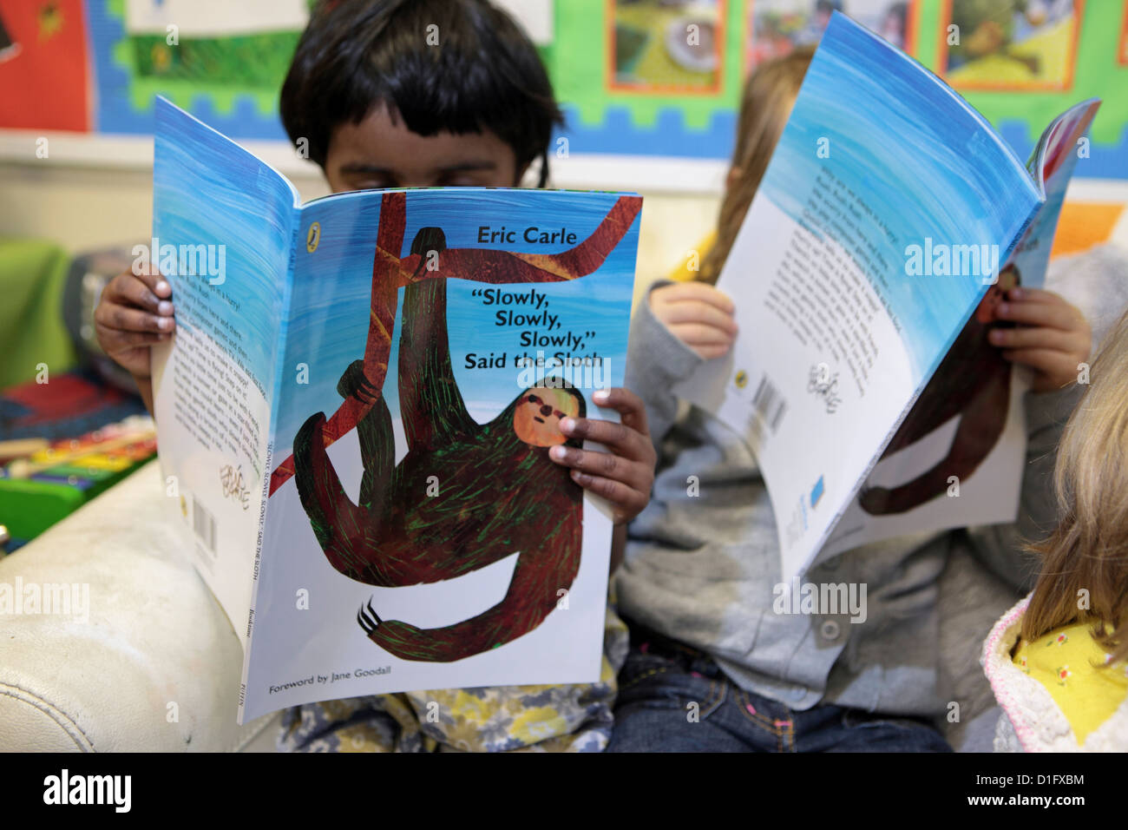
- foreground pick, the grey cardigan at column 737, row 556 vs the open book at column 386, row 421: The open book
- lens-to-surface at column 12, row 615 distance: 728 mm
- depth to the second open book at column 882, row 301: 674 mm
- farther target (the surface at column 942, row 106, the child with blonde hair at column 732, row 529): The child with blonde hair at column 732, row 529
